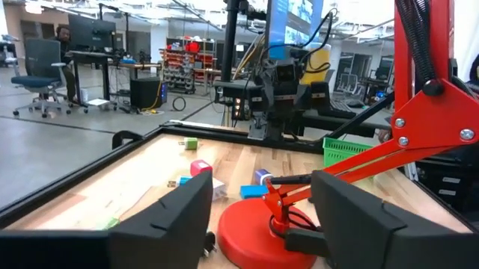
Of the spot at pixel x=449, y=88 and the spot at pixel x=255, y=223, the spot at pixel x=449, y=88 is higher.
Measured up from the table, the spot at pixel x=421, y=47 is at 277 mm.
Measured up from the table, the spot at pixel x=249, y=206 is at 33 mm.
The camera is 258 mm above the table.
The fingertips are 206 mm off the table.
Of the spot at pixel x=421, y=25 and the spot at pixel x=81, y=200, the spot at pixel x=81, y=200 is lower.
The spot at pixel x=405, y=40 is 282 mm above the table.
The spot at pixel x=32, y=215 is 0 mm above the table.
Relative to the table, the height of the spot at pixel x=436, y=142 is 216 mm.
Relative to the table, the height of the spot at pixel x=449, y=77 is 259 mm.
